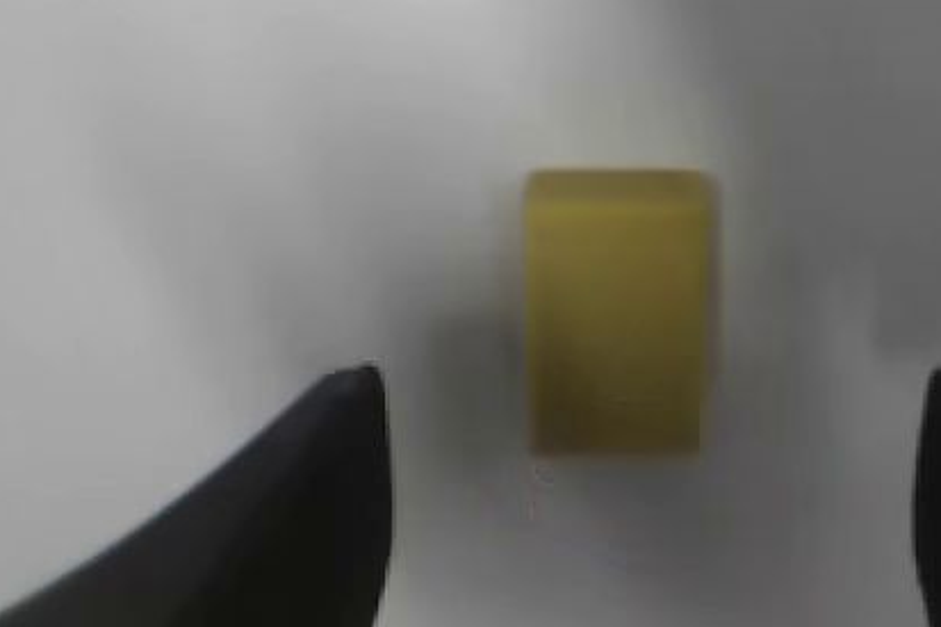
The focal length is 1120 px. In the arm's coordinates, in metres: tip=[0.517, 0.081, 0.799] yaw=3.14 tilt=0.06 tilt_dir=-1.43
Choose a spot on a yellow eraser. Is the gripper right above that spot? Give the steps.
Yellow eraser: at (620, 306)
Spot straight below the gripper: (650, 414)
Error right in the image: about -0.004 m
Error up in the image: about 0.014 m
Image right, in the arm's axes = (cos(yaw), sin(yaw)) = (cos(3.14), sin(3.14)) = (-1.000, 0.002)
Image up, in the arm's axes = (-sin(yaw), cos(yaw)) = (-0.002, -1.000)
Move = error right * image right + error up * image up = -0.004 * (-1.000, 0.002) + 0.014 * (-0.002, -1.000) = (0.004, -0.014) m
Goal = tip + move = (0.517, 0.081) + (0.004, -0.014) = (0.521, 0.067) m
Length of the move = sqrt(0.004^2 + (-0.014)^2) = 0.015 m
Lined up (within 0.02 m)? 0.015 < 0.02, so yes
